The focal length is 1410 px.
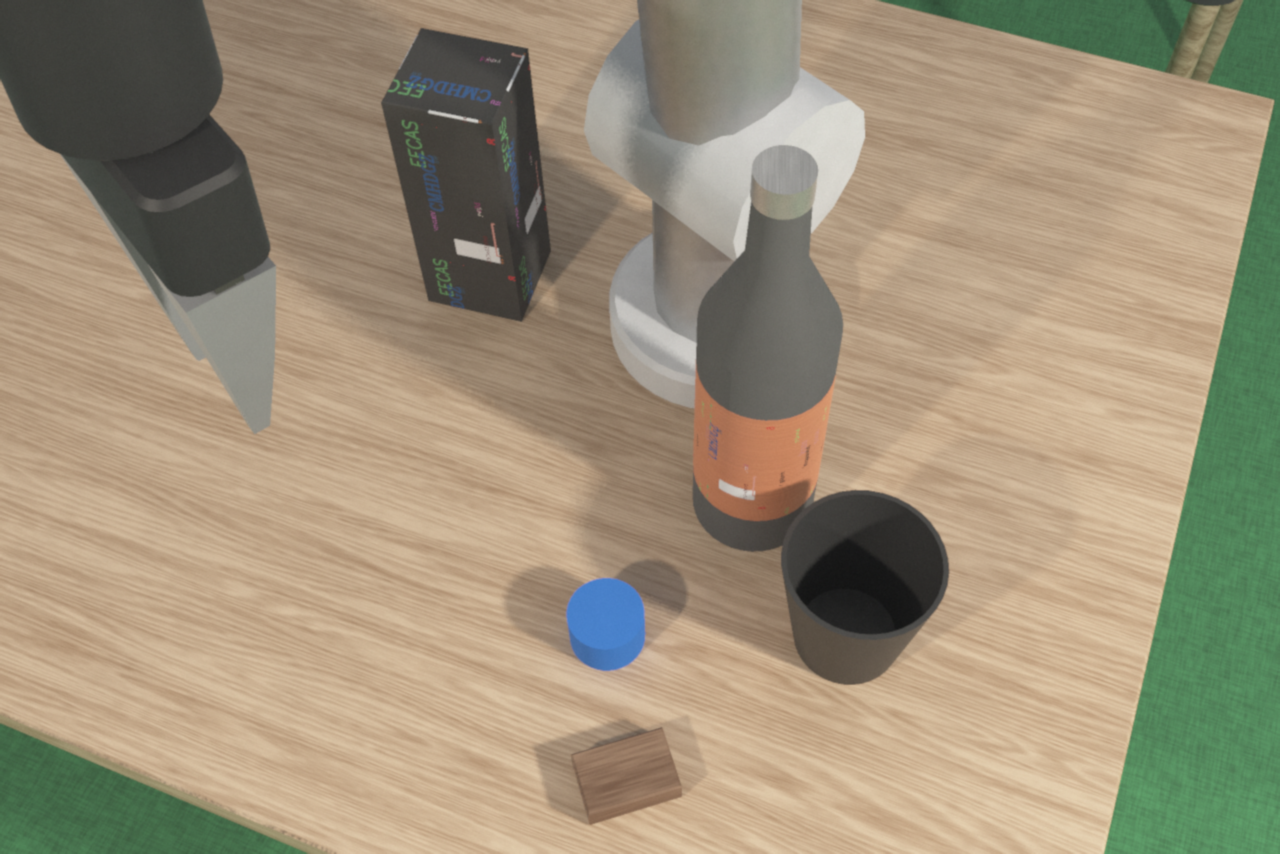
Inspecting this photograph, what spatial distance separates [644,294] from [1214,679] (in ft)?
3.050

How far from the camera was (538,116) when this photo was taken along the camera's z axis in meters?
1.071

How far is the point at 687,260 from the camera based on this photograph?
84.7 cm

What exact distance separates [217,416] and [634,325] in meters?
0.282

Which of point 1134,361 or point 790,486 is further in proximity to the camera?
point 1134,361

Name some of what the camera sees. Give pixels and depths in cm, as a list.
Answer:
- cylinder (606, 624): 81.1 cm
- bottle (765, 366): 70.7 cm

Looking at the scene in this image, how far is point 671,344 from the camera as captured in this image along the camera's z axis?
912mm

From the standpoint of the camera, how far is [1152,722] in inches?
59.11

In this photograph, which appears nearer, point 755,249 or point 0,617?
point 755,249

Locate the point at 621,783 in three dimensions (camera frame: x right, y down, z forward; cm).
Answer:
(-1.0, 19.6, 77.3)

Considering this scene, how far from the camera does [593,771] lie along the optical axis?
2.549 ft

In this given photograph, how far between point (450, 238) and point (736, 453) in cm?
25.8

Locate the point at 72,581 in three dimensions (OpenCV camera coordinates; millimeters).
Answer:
(-349, 95, 867)

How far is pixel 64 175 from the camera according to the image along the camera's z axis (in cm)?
104.8

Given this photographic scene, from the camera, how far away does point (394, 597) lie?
857 mm

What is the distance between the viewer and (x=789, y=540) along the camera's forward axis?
766mm

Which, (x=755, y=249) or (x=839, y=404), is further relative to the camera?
(x=839, y=404)

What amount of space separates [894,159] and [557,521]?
0.385 meters
